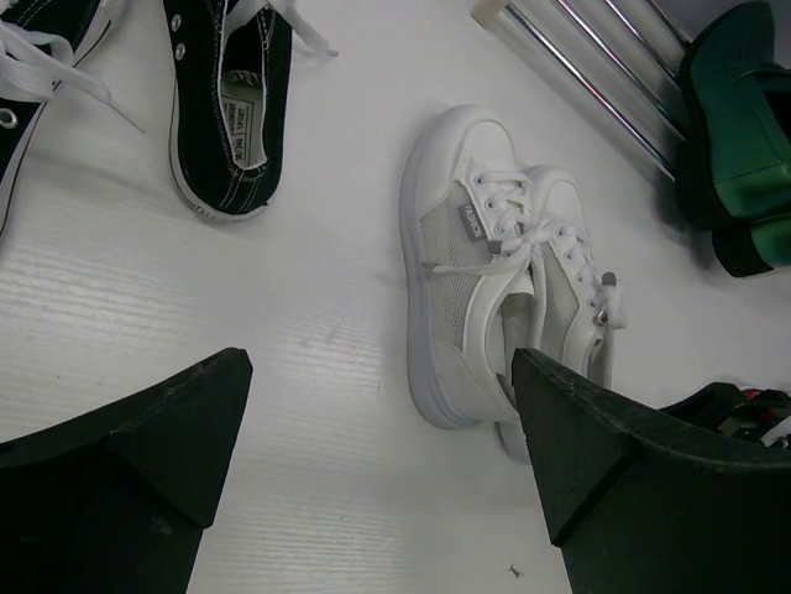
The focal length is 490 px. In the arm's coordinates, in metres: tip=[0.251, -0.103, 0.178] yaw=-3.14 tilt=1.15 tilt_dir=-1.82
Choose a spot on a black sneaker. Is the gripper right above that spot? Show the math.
Black sneaker: at (231, 43)
Going straight down, the gripper lands at: (254, 379)
Gap right in the image ≈ -0.035 m
Gap up in the image ≈ 0.185 m
Image right, in the arm's axes = (cos(yaw), sin(yaw)) = (cos(-3.14), sin(-3.14)) = (-1.000, -0.002)
Image up, in the arm's axes = (-sin(yaw), cos(yaw)) = (0.002, -1.000)
Move = gap right × image right + gap up × image up = -0.035 × (-1.000, -0.002) + 0.185 × (0.002, -1.000) = (0.035, -0.185) m
Goal = tip + move = (0.251, -0.103) + (0.035, -0.185) = (0.286, -0.288) m
Distance to move = √(0.035² + (-0.185)²) = 0.188 m
Lined up (within 0.02 m)? 0.188 ≥ 0.02, so no
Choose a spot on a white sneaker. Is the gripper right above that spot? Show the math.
White sneaker: at (577, 309)
Going straight down, the gripper lands at: (254, 379)
Gap right in the image ≈ 0.190 m
Gap up in the image ≈ 0.046 m
Image right, in the arm's axes = (cos(yaw), sin(yaw)) = (cos(-3.14), sin(-3.14)) = (-1.000, -0.002)
Image up, in the arm's axes = (-sin(yaw), cos(yaw)) = (0.002, -1.000)
Move = gap right × image right + gap up × image up = 0.190 × (-1.000, -0.002) + 0.046 × (0.002, -1.000) = (-0.190, -0.046) m
Goal = tip + move = (0.251, -0.103) + (-0.190, -0.046) = (0.061, -0.149) m
Distance to move = √((-0.190)² + (-0.046)²) = 0.195 m
Lined up (within 0.02 m)? 0.195 ≥ 0.02, so no
